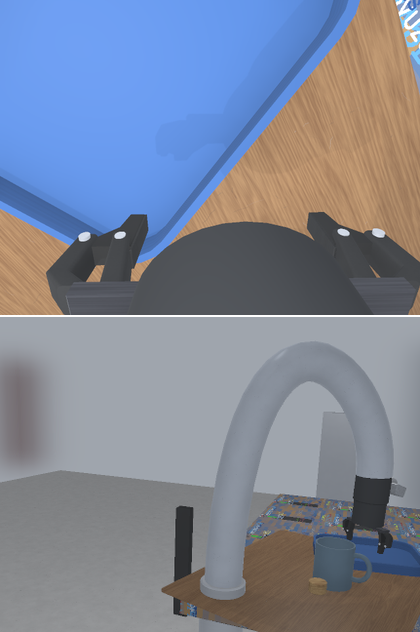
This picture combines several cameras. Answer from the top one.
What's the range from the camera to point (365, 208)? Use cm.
19.7 centimetres
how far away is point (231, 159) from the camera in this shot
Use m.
0.159 metres
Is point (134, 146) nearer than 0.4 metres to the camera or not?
Yes
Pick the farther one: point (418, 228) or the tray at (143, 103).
Point (418, 228)
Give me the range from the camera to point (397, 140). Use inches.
7.0 inches
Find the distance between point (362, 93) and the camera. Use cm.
16.7 centimetres
